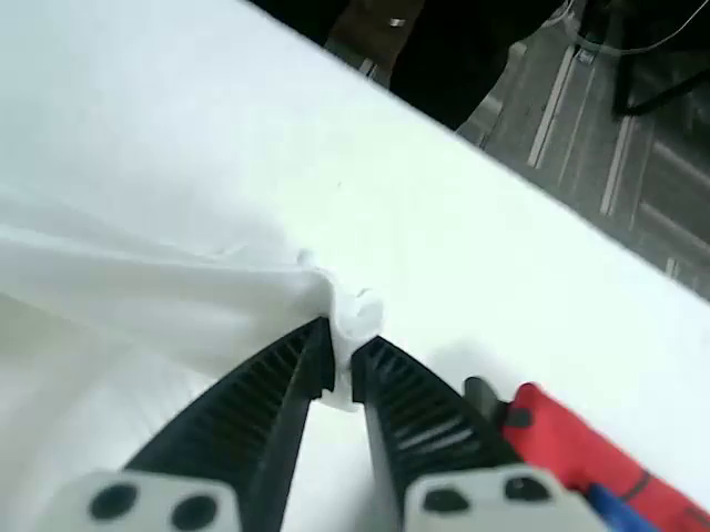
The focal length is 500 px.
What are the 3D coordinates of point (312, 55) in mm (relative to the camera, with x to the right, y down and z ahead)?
(-27, -107, 254)

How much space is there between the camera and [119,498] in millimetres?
74

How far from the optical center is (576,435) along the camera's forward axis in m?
0.19

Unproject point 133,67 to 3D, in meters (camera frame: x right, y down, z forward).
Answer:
(-0.102, -0.088, 0.220)

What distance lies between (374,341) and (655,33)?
68.31 inches

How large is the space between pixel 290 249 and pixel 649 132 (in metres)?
1.50

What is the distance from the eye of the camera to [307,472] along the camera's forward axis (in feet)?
0.64

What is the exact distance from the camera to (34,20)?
21.2cm

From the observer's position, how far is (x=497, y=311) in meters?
0.25

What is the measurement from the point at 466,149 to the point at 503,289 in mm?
79

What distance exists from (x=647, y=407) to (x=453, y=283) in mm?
123

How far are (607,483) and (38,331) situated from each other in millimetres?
214

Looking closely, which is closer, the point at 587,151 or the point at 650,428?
the point at 650,428

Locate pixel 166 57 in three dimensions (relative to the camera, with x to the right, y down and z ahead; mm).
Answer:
(-90, -95, 227)

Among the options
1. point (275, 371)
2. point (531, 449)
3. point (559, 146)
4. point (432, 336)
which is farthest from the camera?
point (559, 146)

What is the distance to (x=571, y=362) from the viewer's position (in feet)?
0.83

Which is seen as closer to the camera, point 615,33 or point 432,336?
point 432,336

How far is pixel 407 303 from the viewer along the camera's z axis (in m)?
0.23

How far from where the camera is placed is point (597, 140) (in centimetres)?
133.0

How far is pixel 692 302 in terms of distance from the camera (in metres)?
0.30

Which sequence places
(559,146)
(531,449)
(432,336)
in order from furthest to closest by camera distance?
1. (559,146)
2. (432,336)
3. (531,449)

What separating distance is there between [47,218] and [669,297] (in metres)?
0.32

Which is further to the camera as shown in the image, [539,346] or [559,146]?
[559,146]
